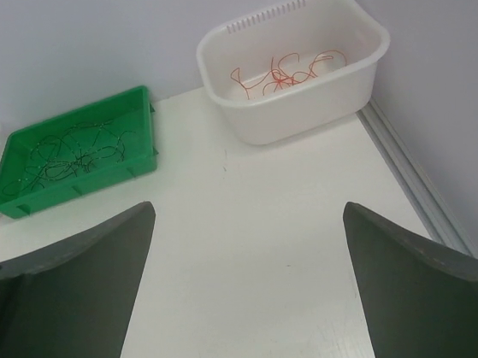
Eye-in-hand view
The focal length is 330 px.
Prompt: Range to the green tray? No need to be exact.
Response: 81 centimeters

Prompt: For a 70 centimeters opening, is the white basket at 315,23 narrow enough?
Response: Yes

